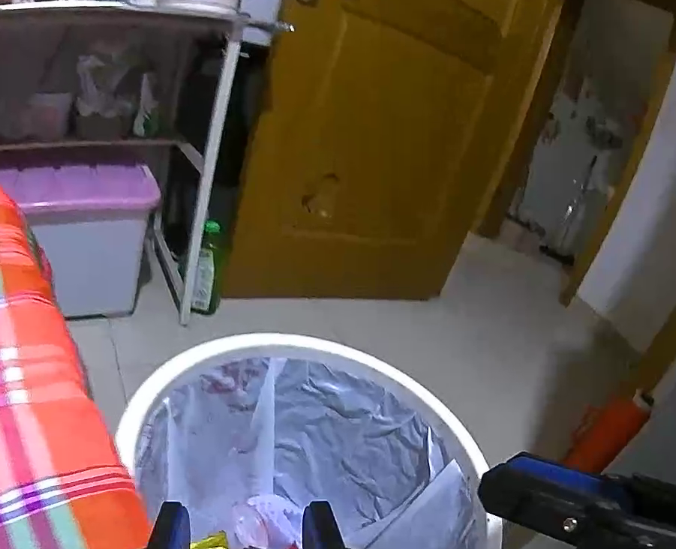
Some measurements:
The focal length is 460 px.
the spot at column 204, row 283 distance from viewpoint - 42.8 inches
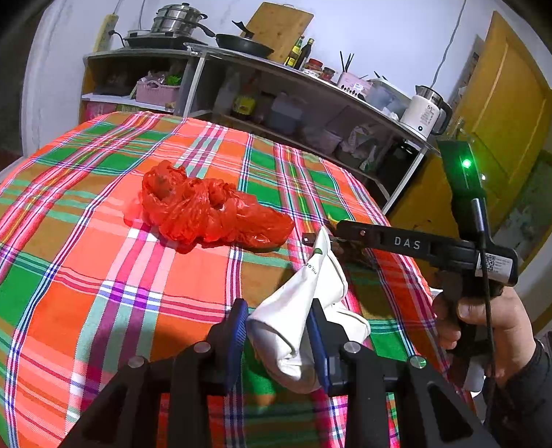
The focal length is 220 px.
the spot at column 429, row 206 distance from viewpoint - 40.1 inches
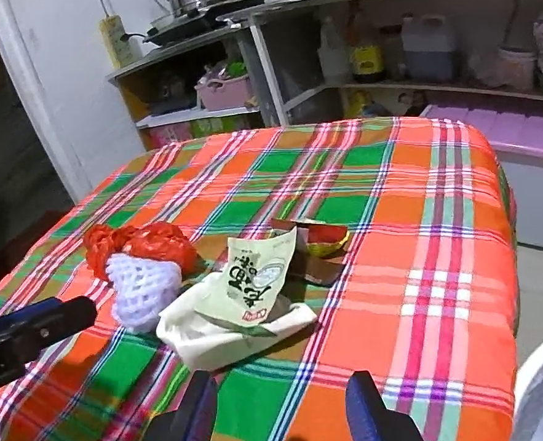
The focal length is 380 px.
the spot at column 61, row 59 distance from viewpoint - 47.8 inches
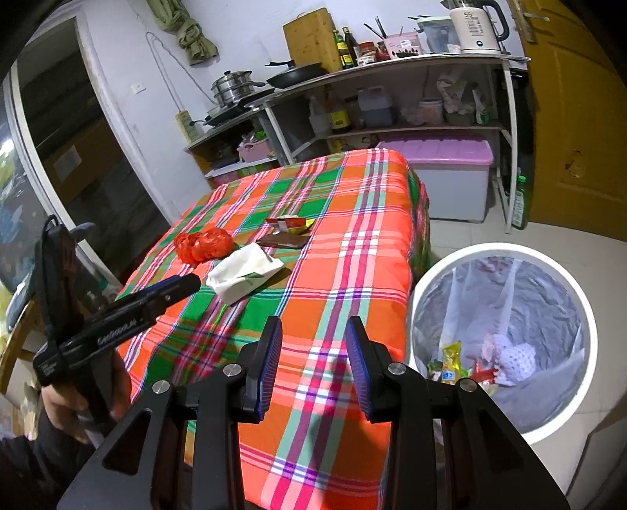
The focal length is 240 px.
the spot at column 362, row 268 distance from viewpoint - 9.4 inches
